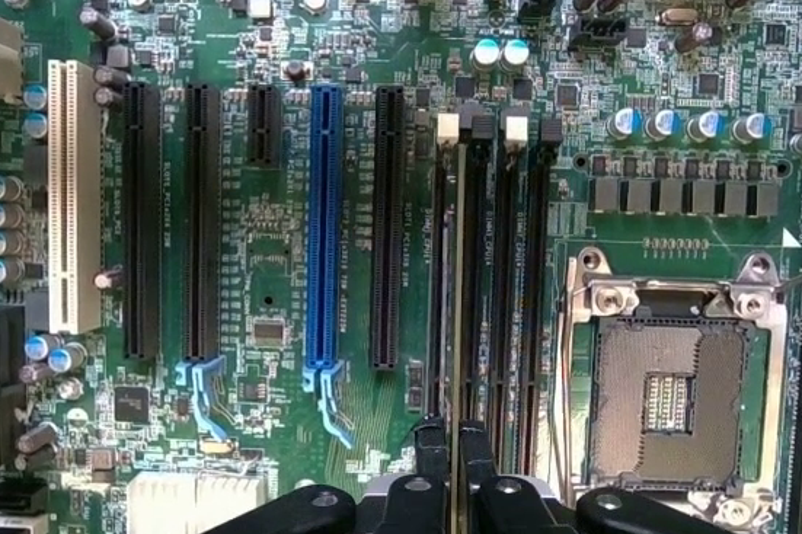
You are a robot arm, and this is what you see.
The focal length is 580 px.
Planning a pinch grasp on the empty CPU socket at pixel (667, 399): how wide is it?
47 millimetres

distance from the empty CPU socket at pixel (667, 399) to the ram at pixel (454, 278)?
82 millimetres

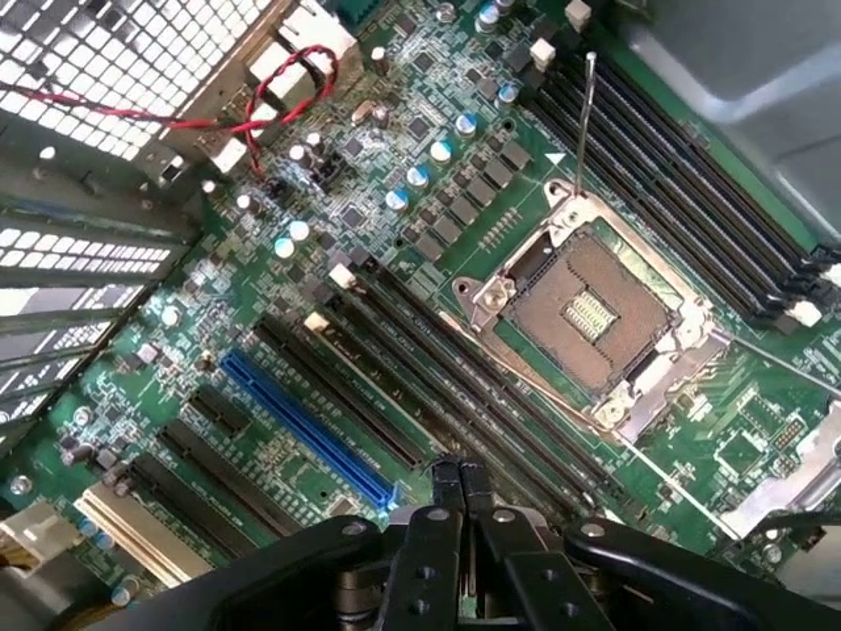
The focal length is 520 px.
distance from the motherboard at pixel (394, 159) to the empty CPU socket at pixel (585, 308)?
101 millimetres

